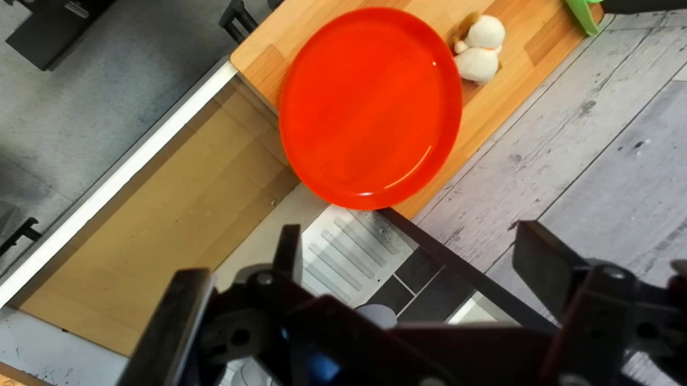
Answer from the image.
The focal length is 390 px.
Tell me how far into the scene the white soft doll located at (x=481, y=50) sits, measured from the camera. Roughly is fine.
Seen from the camera, the white soft doll located at (x=481, y=50) lies at a depth of 36 cm.
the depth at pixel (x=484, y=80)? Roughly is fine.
In camera coordinates, pixel (x=484, y=80) has a depth of 38 cm.
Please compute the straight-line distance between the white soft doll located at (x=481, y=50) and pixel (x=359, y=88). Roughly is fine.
The direct distance between the white soft doll located at (x=481, y=50) and pixel (x=359, y=88) works out to 12 cm.
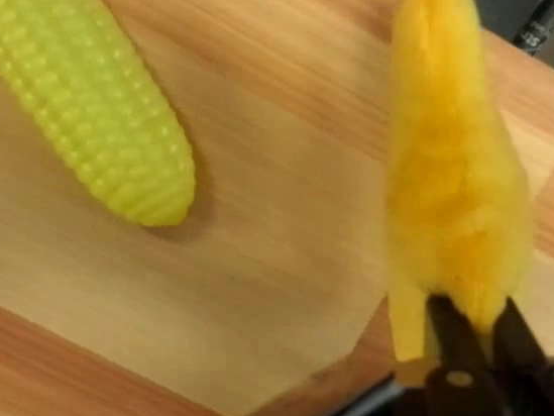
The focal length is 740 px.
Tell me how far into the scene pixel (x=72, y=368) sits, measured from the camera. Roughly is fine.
Seen from the camera, pixel (x=72, y=368) lies at a depth of 23 cm.
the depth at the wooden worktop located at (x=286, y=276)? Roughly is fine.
In camera coordinates, the wooden worktop located at (x=286, y=276) has a depth of 22 cm.
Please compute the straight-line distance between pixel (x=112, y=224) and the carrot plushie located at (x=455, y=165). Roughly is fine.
The direct distance between pixel (x=112, y=224) and the carrot plushie located at (x=455, y=165) works out to 11 cm.
